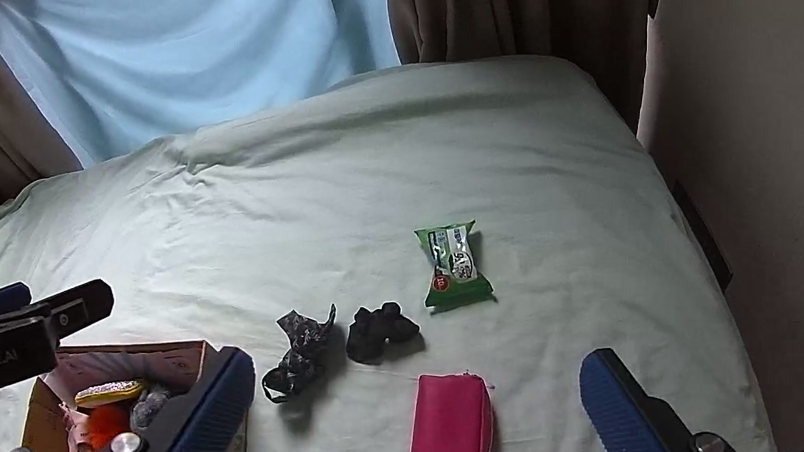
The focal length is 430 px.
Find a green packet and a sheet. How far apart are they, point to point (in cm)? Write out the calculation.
Green packet: pixel (456, 281), depth ≈ 44.4 cm
Sheet: pixel (216, 230), depth ≈ 60.4 cm
Offset across the image ≈ 34.8 cm
Depth offset = 60.4 - 44.4 = 16.0 cm
Distance = sqrt(offset across the image^2 + depth offset^2) = sqrt(34.8^2 + 16.0^2) = 38.3 cm
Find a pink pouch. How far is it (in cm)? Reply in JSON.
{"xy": [453, 423], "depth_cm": 33.9}
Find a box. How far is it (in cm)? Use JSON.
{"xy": [174, 363], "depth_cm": 39.3}
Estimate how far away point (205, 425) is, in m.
0.084
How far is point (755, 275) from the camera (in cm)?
49.5
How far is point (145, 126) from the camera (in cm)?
102.1
